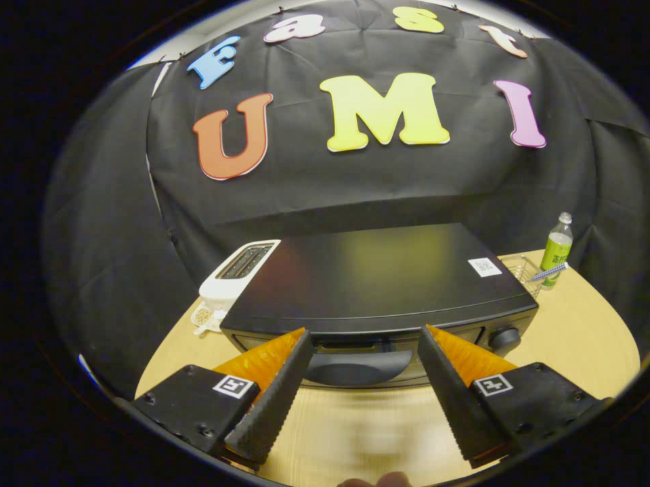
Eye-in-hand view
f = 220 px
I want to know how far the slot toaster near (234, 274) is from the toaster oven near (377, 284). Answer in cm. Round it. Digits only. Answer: 26
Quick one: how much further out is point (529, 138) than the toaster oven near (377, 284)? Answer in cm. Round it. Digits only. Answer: 17
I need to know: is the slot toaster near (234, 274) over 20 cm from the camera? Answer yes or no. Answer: yes
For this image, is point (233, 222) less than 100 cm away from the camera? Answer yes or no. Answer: yes
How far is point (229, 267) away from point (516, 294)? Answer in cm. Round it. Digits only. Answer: 45
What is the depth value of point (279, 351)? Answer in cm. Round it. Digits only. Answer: 11
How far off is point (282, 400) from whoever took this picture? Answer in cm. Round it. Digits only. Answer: 8
